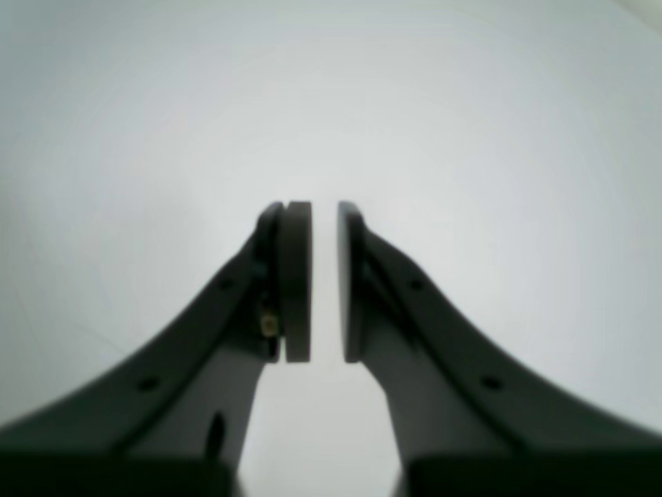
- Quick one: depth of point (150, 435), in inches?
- Roughly 1.9 in.
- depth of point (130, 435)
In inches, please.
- I'd estimate 1.9 in.
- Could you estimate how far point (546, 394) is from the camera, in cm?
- 5.7 cm.
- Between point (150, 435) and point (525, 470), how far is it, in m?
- Straight line: 0.045 m.
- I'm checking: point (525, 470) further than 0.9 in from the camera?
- yes
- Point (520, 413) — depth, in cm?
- I'd estimate 5.2 cm.
